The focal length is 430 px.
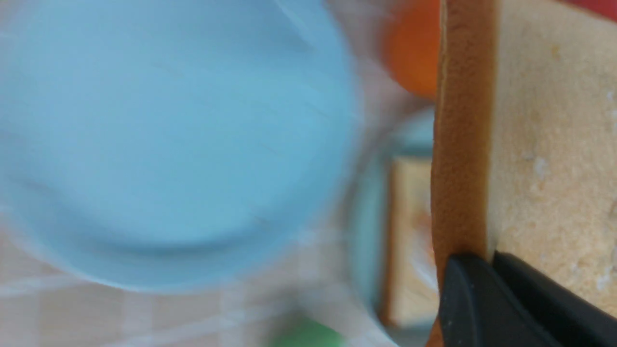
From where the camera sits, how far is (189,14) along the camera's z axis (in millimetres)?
233

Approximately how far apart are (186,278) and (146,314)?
0.093 ft

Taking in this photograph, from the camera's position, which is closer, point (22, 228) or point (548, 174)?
point (548, 174)

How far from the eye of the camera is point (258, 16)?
254 millimetres

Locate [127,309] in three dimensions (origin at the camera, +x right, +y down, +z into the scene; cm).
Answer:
(-9.0, 6.4, 21.5)

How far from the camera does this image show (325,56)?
0.879 feet

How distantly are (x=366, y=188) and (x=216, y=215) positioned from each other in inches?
4.18

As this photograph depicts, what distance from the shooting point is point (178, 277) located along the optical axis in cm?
21.5

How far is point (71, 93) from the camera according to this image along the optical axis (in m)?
0.202

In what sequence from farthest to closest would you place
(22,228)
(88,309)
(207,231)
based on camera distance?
(207,231)
(88,309)
(22,228)

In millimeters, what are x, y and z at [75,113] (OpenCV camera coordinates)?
(-109, -30, 203)

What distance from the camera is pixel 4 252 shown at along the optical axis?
7.43 inches

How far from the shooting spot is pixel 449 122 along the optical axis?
4.06 inches

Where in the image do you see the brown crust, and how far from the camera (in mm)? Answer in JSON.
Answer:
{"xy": [462, 144], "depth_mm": 103}

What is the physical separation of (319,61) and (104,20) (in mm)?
119

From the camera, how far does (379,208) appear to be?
0.299 metres

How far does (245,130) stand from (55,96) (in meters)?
0.093

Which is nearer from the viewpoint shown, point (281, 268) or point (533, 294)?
point (533, 294)
